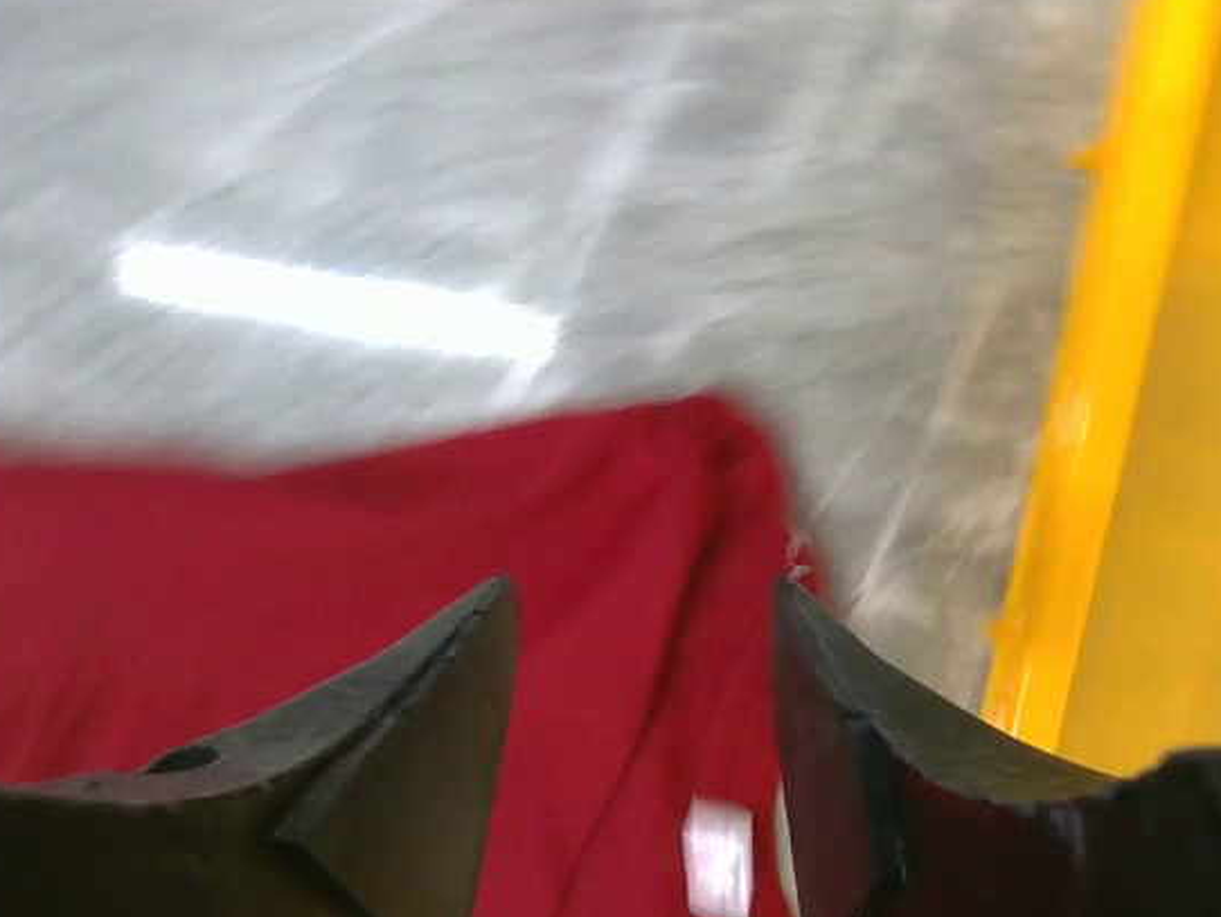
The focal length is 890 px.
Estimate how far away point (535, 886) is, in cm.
27.6
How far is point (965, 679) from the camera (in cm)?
26.3
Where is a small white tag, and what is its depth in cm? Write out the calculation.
Position in the image: (715, 830)
Edges: (685, 862), (751, 862)
Span in pixels = 751 - 685 = 66 px
Real span ≈ 2.0 cm
Depth = focal length · real span / span in pixels = 890 · 2.0 / 66 = 27.0 cm
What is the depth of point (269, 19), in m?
0.247
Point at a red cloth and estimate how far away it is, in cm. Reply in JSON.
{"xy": [125, 611], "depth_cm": 26.7}
